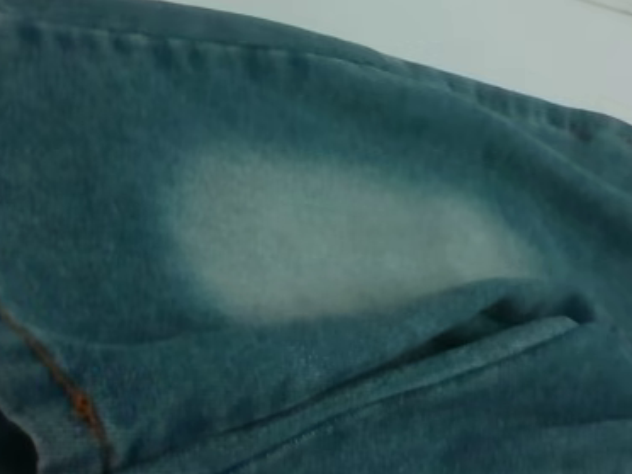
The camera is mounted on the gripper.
Has the point at (508, 310) got more than 7 inches of space between it and the camera?
=> yes
Give an estimate of the distance between the point at (586, 301) and the point at (585, 228).
=> My estimate is 3.3 inches.
Which one is deeper in the image, the point at (586, 301) or the point at (585, 228)?
=> My answer is the point at (585, 228).
How far away does the point at (70, 7) sit from the point where this was shot?
=> Approximately 13.3 inches.
Is the point at (124, 19) out past 8 inches from the camera?
=> yes
Which one's nearer, the point at (631, 332) or the point at (549, 68)?
=> The point at (631, 332) sits closer.
What's the as-the-crow-flies distance from the point at (70, 7) to the point at (508, 310)?
=> It comes to 6.8 inches.
